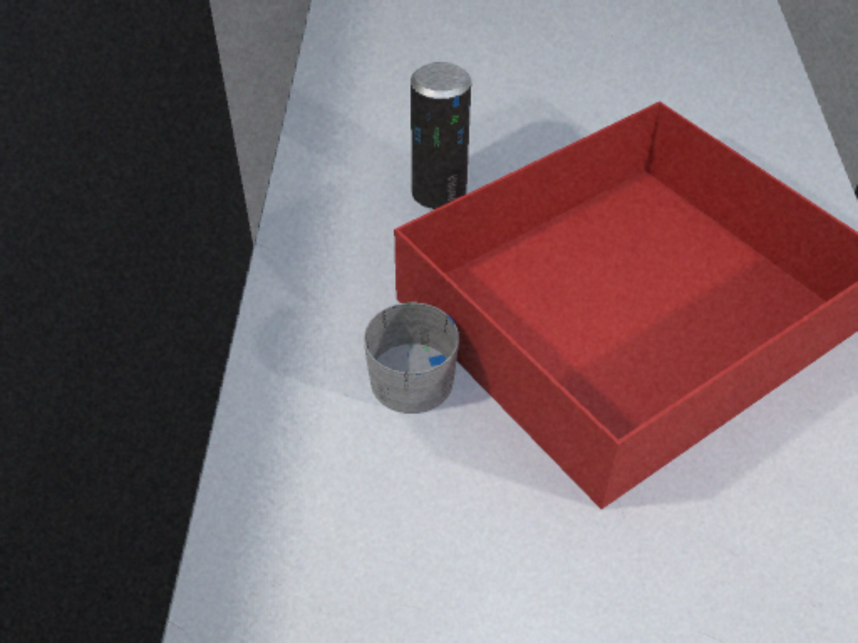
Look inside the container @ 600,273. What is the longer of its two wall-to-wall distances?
About 30 centimeters.
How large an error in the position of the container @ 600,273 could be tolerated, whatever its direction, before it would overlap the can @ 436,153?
About 6 centimeters.
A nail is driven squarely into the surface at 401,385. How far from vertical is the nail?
About 87 degrees.
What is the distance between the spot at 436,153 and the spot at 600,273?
About 18 centimeters.
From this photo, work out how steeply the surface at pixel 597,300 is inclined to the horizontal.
About 0 degrees.
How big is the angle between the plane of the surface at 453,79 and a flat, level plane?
About 1 degree.
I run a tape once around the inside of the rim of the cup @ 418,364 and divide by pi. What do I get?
About 7 centimeters.
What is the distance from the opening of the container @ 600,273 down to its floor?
About 8 centimeters.
